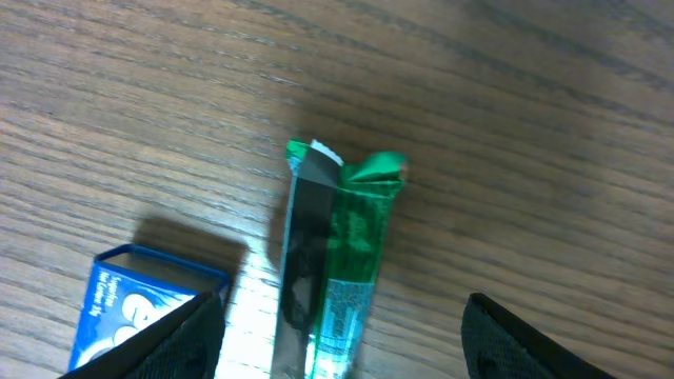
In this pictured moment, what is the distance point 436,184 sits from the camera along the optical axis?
0.389 feet

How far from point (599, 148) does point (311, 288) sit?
0.11m

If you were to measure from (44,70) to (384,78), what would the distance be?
0.12 metres

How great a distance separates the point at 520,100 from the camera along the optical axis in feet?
0.38

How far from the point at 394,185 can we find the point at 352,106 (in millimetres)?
32

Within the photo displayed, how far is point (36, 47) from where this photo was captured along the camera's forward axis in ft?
0.39

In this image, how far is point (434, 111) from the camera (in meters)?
0.12

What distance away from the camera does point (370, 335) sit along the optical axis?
0.13 m

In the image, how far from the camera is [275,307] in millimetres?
126

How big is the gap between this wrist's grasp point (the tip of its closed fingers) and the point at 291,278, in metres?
0.02

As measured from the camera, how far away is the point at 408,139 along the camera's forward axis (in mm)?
117

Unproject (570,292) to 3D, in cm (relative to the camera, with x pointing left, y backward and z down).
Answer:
(-8.2, -12.1, 3.6)

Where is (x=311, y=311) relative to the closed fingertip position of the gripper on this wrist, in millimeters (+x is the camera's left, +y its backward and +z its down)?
(8, -7, 3)

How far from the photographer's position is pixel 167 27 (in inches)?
4.57

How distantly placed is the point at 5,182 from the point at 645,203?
0.23m

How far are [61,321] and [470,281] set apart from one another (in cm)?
15.4

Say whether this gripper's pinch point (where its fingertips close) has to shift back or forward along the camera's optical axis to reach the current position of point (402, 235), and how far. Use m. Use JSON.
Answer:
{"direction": "forward", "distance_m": 0.026}

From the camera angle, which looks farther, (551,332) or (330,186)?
(551,332)

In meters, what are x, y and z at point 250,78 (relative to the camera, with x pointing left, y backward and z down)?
(0.031, -0.117, -0.038)

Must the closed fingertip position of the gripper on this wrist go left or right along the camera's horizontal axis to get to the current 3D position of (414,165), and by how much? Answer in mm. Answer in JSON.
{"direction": "right", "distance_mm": 26}

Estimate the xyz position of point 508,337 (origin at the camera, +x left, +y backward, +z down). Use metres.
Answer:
(-0.035, -0.071, 0.031)

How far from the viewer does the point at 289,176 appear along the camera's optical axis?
0.394 feet

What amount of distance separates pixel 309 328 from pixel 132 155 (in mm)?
87
